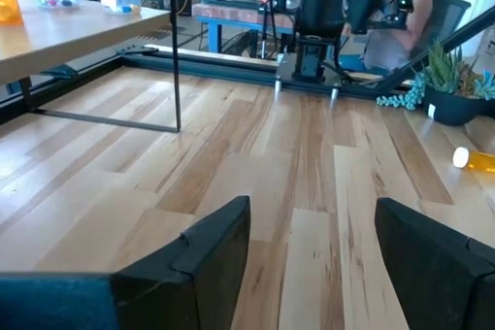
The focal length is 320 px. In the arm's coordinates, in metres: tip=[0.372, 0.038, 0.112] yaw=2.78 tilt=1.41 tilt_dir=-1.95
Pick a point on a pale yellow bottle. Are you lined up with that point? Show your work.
Pale yellow bottle: pixel (468, 159)
Where the gripper would land if it went straight down: below the image
Gap right in the image ≈ 0.233 m
Gap up in the image ≈ 0.271 m
Image right, in the arm's axes = (cos(yaw), sin(yaw)) = (cos(2.78), sin(2.78)) = (-0.935, 0.354)
Image up, in the arm's axes = (-sin(yaw), cos(yaw)) = (-0.354, -0.935)
Move = gap right * image right + gap up * image up = 0.233 * (-0.935, 0.354) + 0.271 * (-0.354, -0.935) = (-0.314, -0.171) m
Target = tip + move = (0.372, 0.038) + (-0.314, -0.171) = (0.058, -0.133) m
Length of the move = sqrt((-0.314)^2 + (-0.171)^2) = 0.358 m
Lined up (within 0.02 m)? 0.358 >= 0.02, so no
